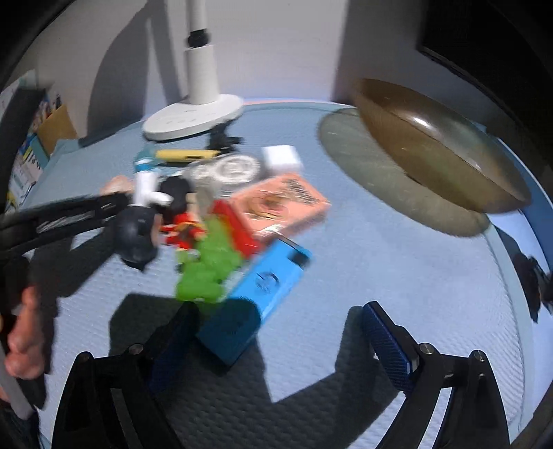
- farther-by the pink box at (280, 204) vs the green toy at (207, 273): 0.022 m
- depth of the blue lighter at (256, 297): 0.108 m
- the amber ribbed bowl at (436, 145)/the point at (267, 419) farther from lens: The amber ribbed bowl at (436, 145)
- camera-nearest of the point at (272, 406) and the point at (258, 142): The point at (272, 406)
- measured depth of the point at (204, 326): 0.098 m
